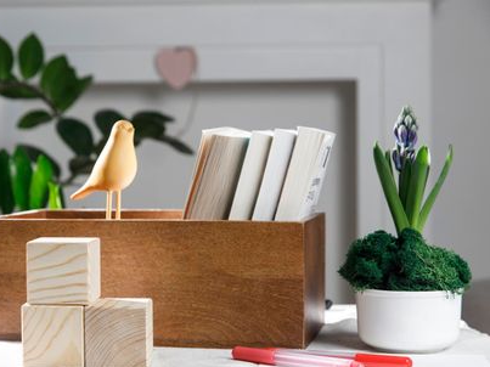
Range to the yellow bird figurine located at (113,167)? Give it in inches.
60.2 in.
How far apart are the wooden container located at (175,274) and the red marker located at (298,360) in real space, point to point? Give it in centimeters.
17.0 cm.
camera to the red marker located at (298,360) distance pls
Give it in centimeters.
139.4 cm.
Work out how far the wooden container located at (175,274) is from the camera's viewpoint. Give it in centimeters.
149.0 cm.
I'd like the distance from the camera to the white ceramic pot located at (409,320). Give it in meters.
1.446 m.
